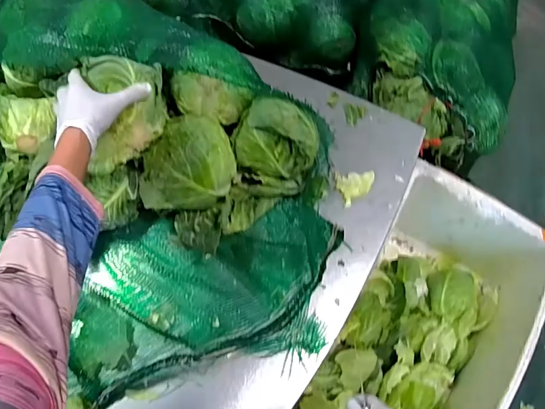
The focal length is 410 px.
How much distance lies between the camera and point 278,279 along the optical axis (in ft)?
2.140

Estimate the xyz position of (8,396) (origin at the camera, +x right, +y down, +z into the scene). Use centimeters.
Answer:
(-15.2, 12.4, 19.5)

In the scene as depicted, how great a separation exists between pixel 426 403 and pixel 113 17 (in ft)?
3.419

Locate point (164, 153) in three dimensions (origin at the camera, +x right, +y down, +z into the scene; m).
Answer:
(-0.156, -0.074, 0.579)

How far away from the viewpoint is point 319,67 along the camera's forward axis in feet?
3.201

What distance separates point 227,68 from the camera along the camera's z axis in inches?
25.14

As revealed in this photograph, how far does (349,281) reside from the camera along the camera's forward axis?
2.183ft

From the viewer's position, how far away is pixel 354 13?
0.974 m

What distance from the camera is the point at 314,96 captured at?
791 mm

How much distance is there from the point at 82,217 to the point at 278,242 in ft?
1.215

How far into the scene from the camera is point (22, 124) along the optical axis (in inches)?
21.24

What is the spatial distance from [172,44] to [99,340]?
0.495 meters

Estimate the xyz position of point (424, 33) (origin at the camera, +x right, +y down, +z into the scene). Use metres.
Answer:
(0.341, -0.338, 0.775)

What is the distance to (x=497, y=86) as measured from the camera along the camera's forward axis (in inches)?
32.72

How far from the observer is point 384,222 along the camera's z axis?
0.699 metres
